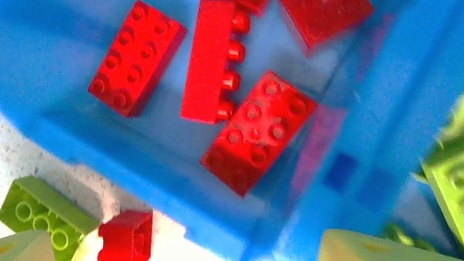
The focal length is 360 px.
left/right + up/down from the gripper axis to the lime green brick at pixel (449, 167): 12.1 centimetres right; 2.1 centimetres down
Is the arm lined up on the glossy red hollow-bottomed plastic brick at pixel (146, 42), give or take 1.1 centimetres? No
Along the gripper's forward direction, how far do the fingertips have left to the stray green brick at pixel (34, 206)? Roughly 11.9 centimetres
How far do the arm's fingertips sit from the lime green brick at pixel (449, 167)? Roughly 14.0 centimetres
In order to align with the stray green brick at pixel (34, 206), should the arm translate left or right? Left
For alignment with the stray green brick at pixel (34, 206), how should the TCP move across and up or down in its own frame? 9.9 centimetres left; 9.0 centimetres down
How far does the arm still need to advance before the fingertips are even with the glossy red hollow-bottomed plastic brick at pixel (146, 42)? Roughly 13.9 centimetres
